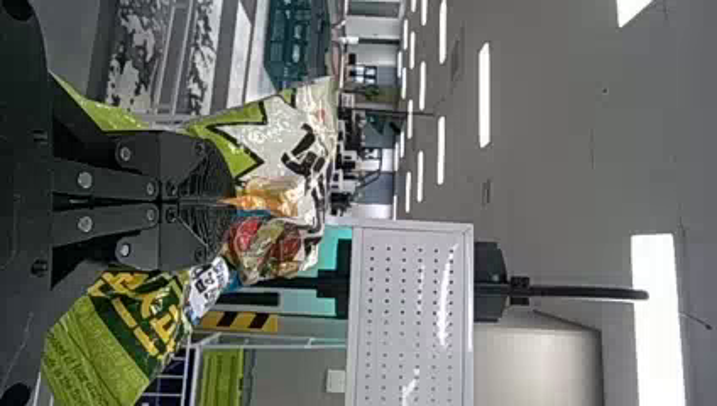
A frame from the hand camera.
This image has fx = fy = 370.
Guess how far the point at (447, 254) is from the lens.
Approximately 58 cm.
Is the point at (577, 217) out past 200 cm from the camera? Reply YES or NO.
YES.
How far into the scene is the point at (528, 362), counting from the camera?
Approximately 211 cm.
Estimate the true distance between the point at (528, 362) and the point at (577, 217).
Approximately 100 cm.
From the camera's point of view, is the point at (264, 41) or the point at (518, 244) farther away?
The point at (518, 244).
